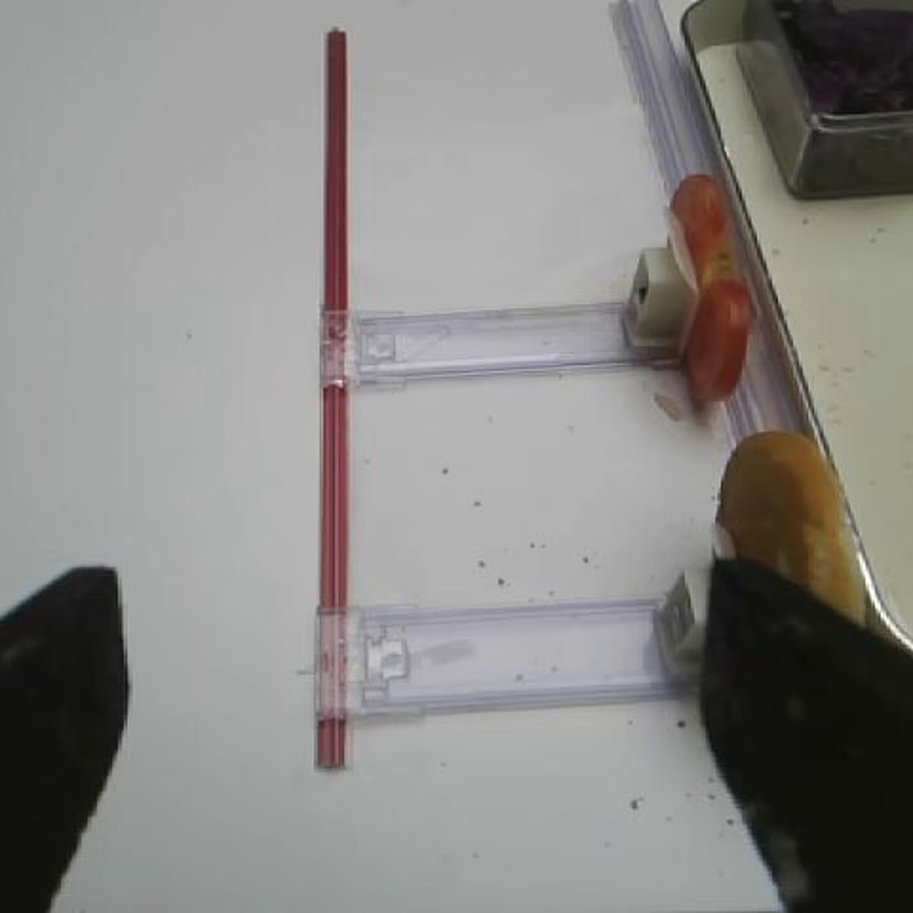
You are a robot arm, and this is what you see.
In this picture, how far from the camera is the tomato slice @ (718, 341) (centimeters)?
=> About 34.3 centimeters.
Next: overall length of the tomato slice @ (718, 341). (in centimeters)
=> About 4.8 centimeters.
